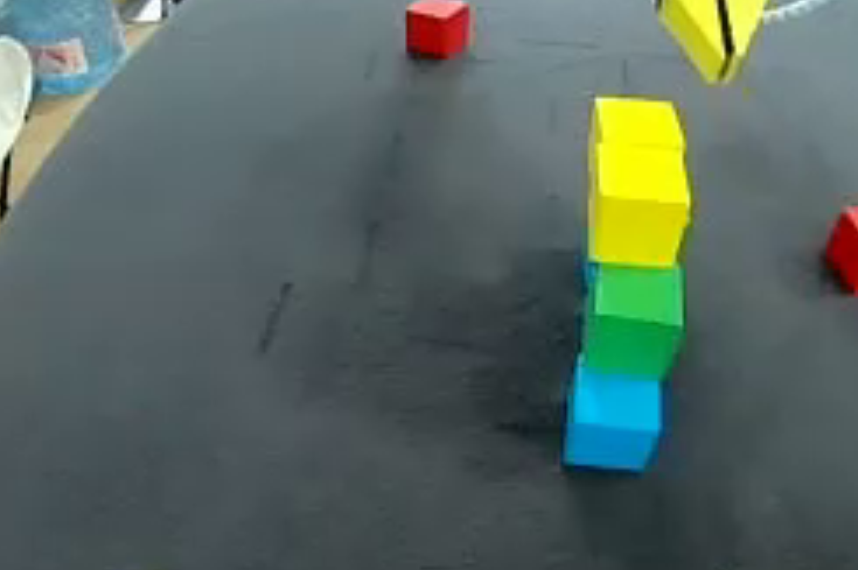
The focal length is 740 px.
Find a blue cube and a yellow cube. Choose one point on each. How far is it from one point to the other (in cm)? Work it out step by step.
Blue cube: at (611, 407), depth ≈ 24.8 cm
Yellow cube: at (642, 204), depth ≈ 23.1 cm
Difference in the image plane ≈ 6.8 cm
Depth difference = 24.8 − 23.1 = 1.7 cm
Total distance = √(difference in the image plane² + depth difference²) = √(6.8² + 1.7²) = 7.0 cm
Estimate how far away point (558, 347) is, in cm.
30.4
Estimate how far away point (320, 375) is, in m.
0.296
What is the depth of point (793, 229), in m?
0.352
